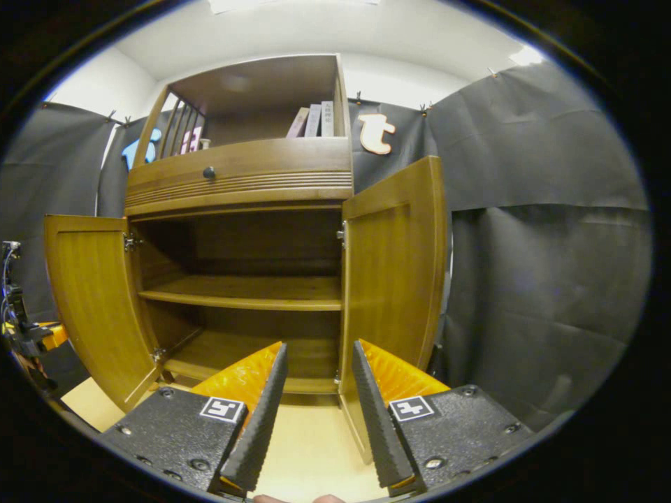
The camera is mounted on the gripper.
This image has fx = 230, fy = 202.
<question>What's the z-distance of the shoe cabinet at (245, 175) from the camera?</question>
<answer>approximately 15.9 inches</answer>
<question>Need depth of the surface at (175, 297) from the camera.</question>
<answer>approximately 17.1 inches</answer>
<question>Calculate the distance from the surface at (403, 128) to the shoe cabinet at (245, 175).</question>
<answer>approximately 46.1 inches</answer>
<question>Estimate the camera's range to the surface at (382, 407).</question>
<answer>approximately 2.7 inches</answer>
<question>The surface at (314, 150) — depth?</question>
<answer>approximately 16.4 inches</answer>
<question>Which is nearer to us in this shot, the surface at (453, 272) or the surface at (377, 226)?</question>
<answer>the surface at (377, 226)</answer>
